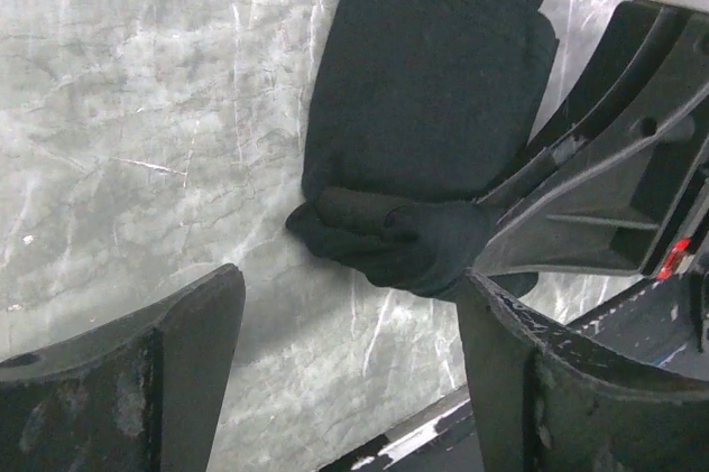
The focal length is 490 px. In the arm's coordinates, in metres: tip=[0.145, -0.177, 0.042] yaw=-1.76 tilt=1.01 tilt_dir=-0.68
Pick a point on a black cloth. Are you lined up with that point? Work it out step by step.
Black cloth: at (436, 63)
Spot straight below the gripper: (291, 260)
Offset right in the picture ~ 0.067 m
Offset up in the picture ~ 0.081 m
Picture right, in the arm's axes = (cos(yaw), sin(yaw)) = (cos(-1.76), sin(-1.76)) = (-0.188, -0.982)
Picture up, in the arm's axes = (-sin(yaw), cos(yaw)) = (0.982, -0.188)
Move = offset right * picture right + offset up * picture up = 0.067 * (-0.188, -0.982) + 0.081 * (0.982, -0.188) = (0.067, -0.081) m
Target = tip + move = (0.145, -0.177) + (0.067, -0.081) = (0.212, -0.258) m
Distance to move = sqrt(0.067**2 + (-0.081)**2) = 0.105 m
Lined up (within 0.02 m)? 0.105 >= 0.02, so no
